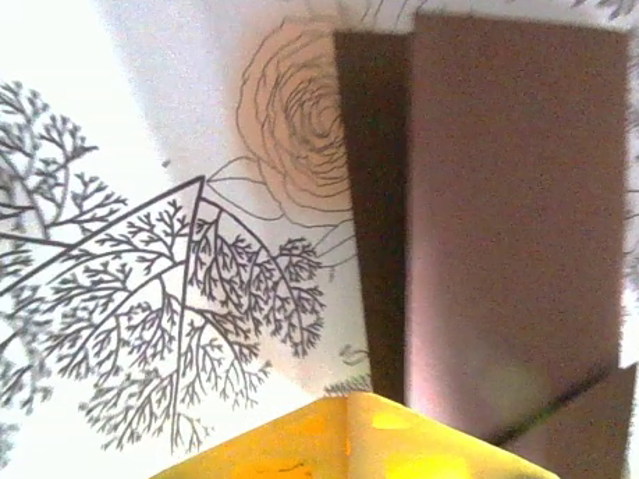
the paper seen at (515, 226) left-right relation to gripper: Right
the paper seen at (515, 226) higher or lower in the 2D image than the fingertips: Higher
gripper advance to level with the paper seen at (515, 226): 4.2 centimeters
